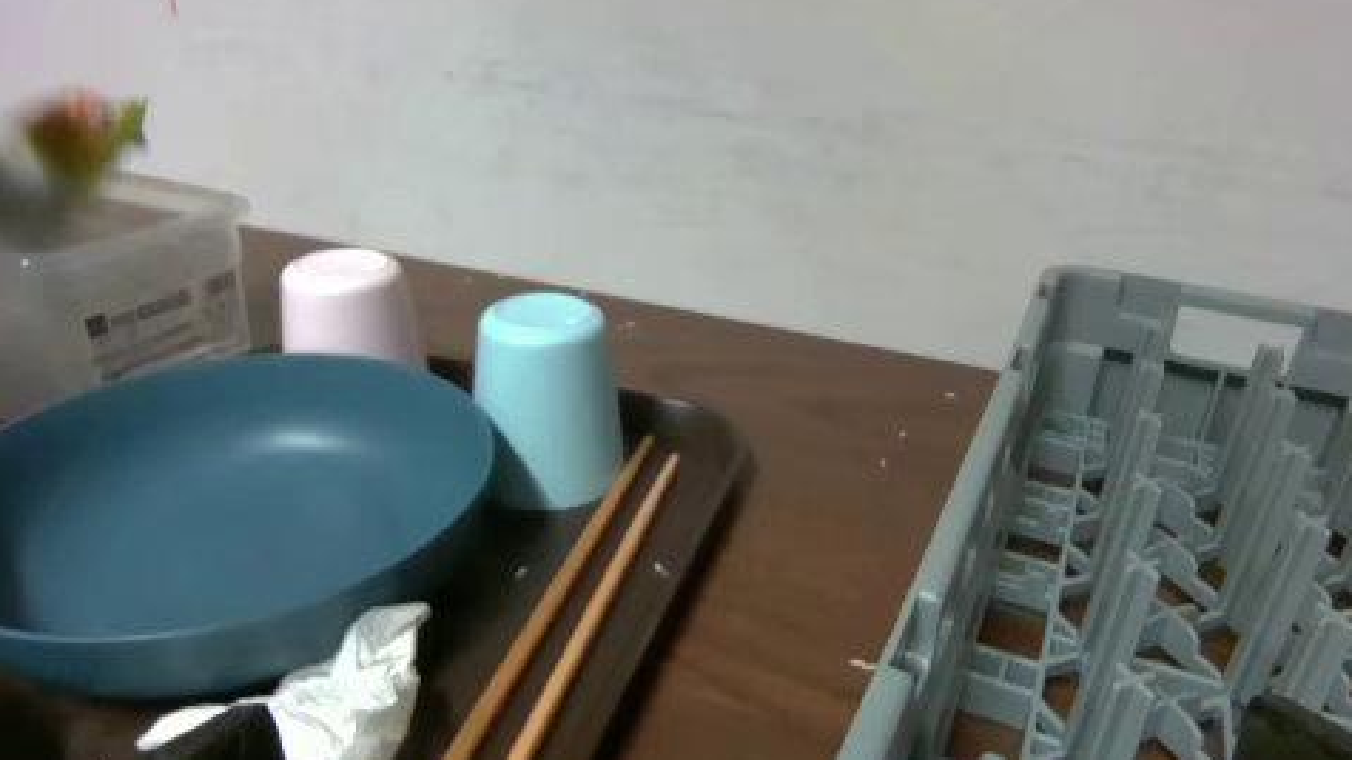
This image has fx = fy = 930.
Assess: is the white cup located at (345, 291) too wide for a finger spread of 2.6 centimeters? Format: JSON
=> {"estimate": true}
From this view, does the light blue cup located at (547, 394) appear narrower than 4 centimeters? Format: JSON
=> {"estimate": false}
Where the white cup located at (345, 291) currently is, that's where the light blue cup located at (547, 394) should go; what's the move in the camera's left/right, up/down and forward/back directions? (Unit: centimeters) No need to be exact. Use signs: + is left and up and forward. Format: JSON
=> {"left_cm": 10, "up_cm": 5, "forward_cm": 3}
